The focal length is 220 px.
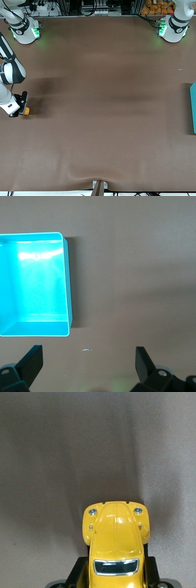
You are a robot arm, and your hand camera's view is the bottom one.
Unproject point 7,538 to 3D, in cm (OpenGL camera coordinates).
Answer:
(-6.7, -3.7, -17.8)

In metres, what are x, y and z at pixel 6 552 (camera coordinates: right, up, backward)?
(-0.068, -0.048, -0.181)

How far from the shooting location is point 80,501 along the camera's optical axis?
0.165m

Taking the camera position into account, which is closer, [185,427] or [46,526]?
[185,427]

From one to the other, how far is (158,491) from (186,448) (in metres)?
0.036

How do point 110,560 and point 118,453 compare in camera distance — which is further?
point 118,453

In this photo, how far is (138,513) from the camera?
0.146m

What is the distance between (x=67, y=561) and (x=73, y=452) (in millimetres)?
83

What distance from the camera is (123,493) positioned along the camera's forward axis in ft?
0.524

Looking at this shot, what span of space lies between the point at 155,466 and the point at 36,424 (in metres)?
0.087

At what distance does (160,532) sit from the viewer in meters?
0.162

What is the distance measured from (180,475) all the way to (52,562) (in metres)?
0.117

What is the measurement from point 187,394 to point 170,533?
0.100 metres

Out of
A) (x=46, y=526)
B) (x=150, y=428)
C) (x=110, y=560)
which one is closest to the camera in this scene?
(x=110, y=560)

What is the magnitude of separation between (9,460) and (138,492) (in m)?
0.094

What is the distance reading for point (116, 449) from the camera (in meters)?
0.155

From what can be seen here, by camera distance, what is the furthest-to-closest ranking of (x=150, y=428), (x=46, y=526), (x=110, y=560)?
(x=46, y=526)
(x=150, y=428)
(x=110, y=560)

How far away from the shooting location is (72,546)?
173mm

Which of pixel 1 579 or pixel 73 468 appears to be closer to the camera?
pixel 73 468

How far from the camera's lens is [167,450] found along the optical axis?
0.150 m

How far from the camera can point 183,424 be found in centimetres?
14.6

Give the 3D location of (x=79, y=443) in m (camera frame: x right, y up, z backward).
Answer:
(-0.013, 0.033, -0.158)

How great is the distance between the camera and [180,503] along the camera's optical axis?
15.6cm
